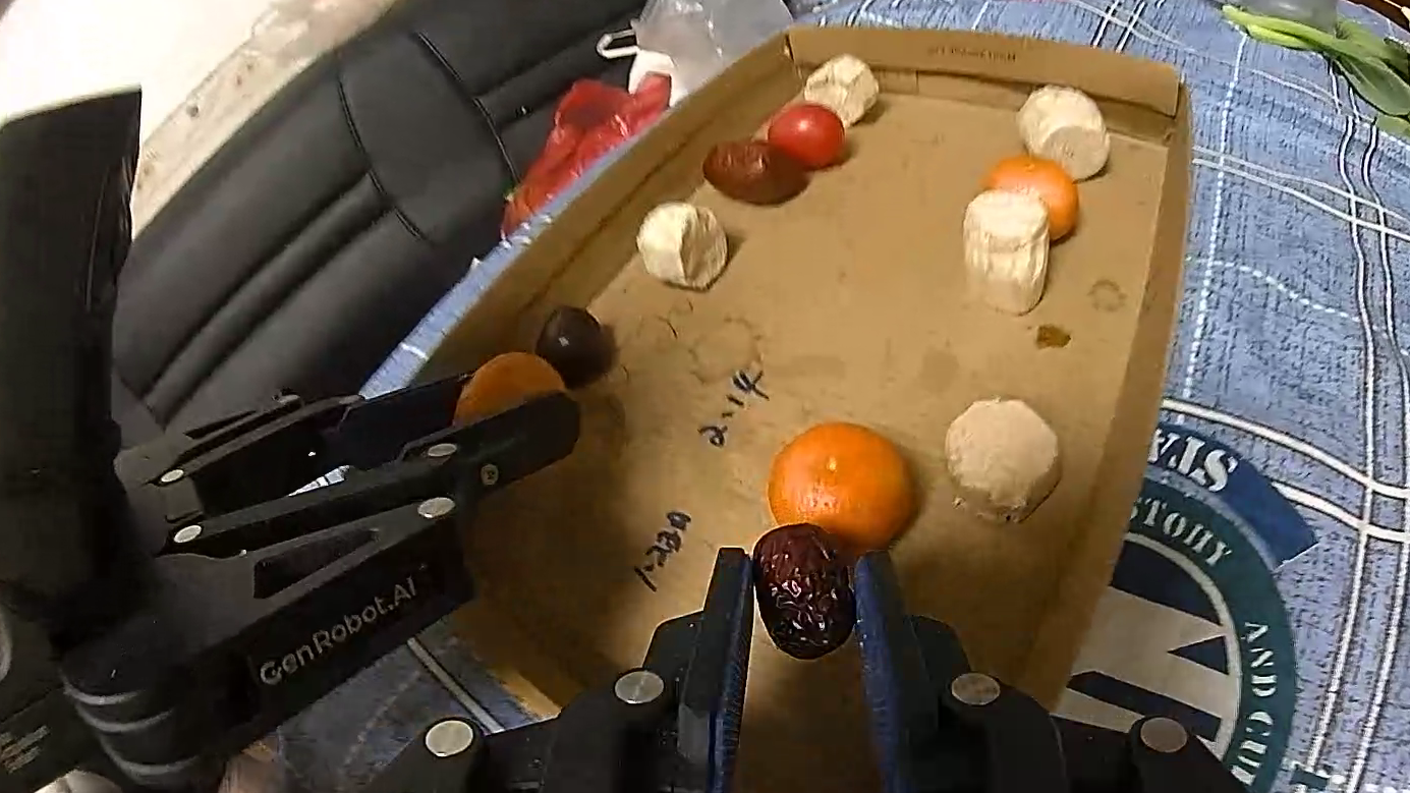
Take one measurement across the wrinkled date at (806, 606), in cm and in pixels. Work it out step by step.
Real span ~ 2.7 cm
Endpoints: (798, 524), (812, 660)
Span in pixels = sqrt((812 - 798)**2 + (660 - 524)**2) = 137 px
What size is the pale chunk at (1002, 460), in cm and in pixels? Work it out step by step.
Real span ~ 3.1 cm
Endpoints: (1002, 398), (1002, 522)
Span in pixels = 522 - 398 = 124 px
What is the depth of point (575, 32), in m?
0.848
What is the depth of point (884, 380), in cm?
18.3
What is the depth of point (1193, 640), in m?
0.121
